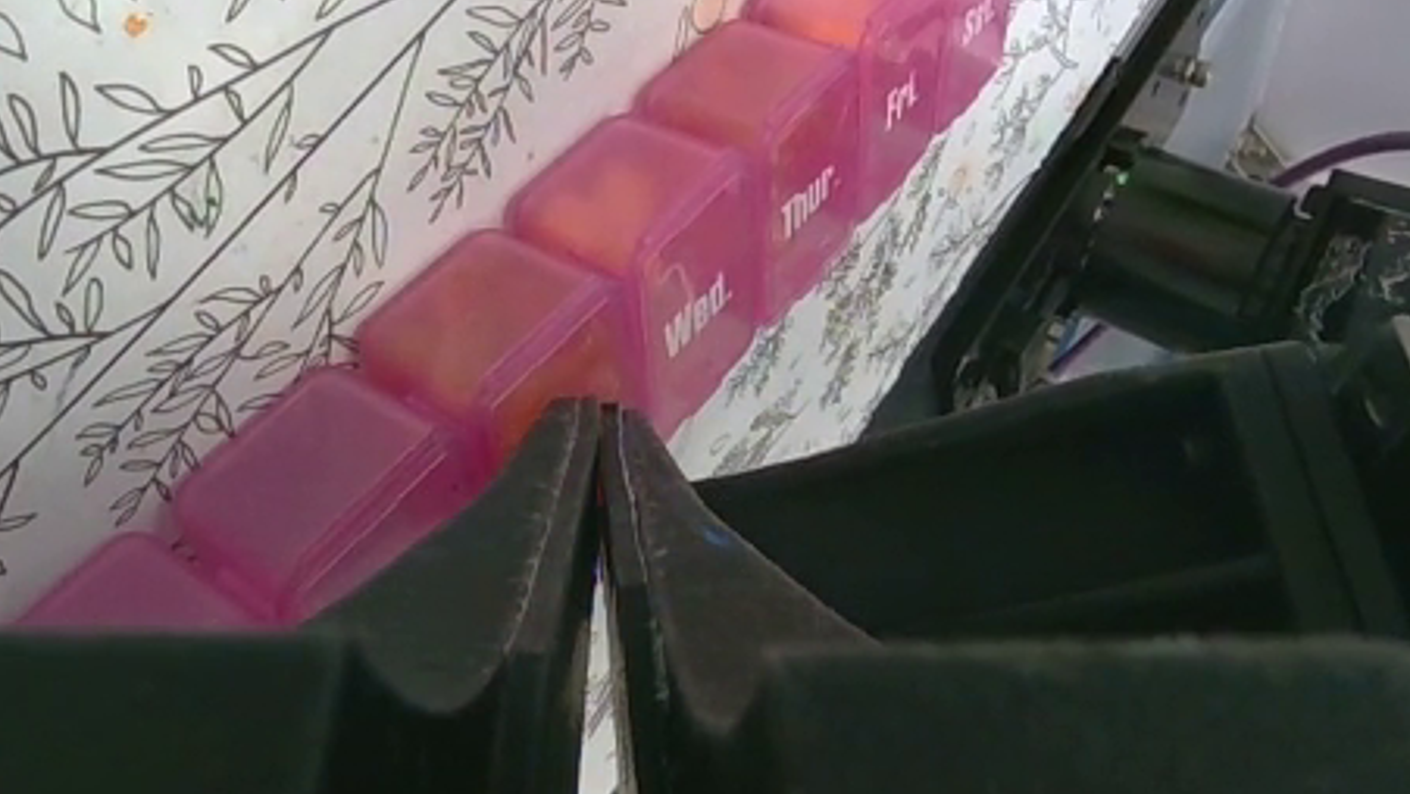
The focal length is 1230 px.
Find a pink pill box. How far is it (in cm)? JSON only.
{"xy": [770, 95], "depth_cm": 17.5}
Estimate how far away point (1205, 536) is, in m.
0.131
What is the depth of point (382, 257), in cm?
14.8
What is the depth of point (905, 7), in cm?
19.0
